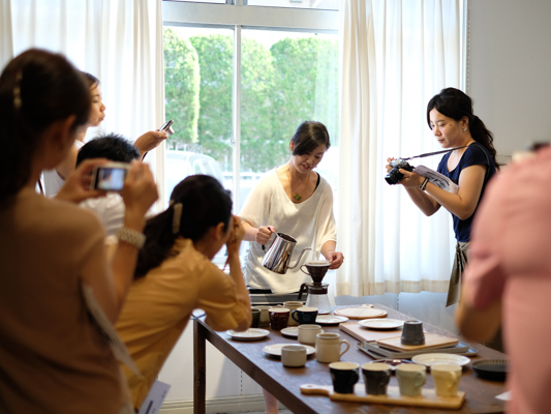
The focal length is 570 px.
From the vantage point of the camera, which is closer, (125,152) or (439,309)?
(125,152)

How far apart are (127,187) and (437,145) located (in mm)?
2996

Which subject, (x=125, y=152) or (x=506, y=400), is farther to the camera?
(x=125, y=152)

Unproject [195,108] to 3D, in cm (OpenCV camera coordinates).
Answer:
(-52, -64, 372)

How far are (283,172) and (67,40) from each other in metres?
1.48

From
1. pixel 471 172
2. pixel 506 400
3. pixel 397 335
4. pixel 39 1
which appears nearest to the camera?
pixel 506 400

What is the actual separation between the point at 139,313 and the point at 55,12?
95.1 inches

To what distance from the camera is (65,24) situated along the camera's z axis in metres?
3.27

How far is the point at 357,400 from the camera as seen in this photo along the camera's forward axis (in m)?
1.43

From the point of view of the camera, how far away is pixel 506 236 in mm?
843

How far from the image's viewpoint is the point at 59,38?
328 centimetres

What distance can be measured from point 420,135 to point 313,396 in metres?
2.62

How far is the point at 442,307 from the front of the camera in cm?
394

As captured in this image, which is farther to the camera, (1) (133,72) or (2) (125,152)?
(1) (133,72)

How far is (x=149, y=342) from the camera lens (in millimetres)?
1547

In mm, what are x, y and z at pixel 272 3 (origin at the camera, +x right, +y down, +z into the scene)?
(-20, -1333, 3760)

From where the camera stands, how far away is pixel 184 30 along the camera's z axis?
3.66m

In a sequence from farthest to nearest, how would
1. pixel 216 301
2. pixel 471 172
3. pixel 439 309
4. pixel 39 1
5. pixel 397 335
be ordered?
pixel 439 309, pixel 39 1, pixel 471 172, pixel 397 335, pixel 216 301

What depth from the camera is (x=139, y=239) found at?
1.15 m

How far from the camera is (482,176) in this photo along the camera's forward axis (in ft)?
8.79

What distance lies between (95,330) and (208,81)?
2.88m

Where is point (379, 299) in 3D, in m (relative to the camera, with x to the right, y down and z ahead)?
(0.70, 0.62, 3.83)

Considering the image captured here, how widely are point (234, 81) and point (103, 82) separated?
2.77 feet
